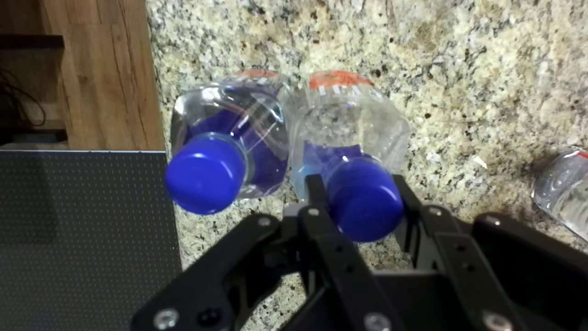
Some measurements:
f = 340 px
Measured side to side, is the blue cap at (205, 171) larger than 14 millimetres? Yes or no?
yes

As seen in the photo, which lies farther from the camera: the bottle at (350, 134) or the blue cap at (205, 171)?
the bottle

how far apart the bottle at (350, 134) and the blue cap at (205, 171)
approximately 72 millimetres

